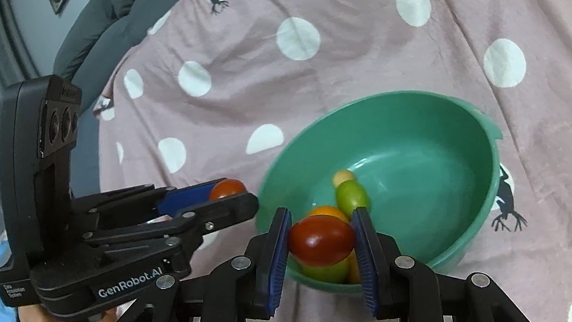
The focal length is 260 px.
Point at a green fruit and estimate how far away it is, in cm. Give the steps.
Pixel: (351, 196)
Endpoints: (337, 204), (365, 191)
Span in the image = sqrt((365 - 337)**2 + (204 - 191)**2) = 31 px
Physical span ~ 3.1 cm
Distance = focal length * physical span / span in the image = 260 * 3.1 / 31 = 26.0 cm
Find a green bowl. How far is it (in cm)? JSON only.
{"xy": [423, 153], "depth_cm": 26.8}
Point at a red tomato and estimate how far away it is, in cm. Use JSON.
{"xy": [321, 239], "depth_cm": 10.3}
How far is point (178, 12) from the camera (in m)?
0.393
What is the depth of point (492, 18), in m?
0.271
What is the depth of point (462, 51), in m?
0.318
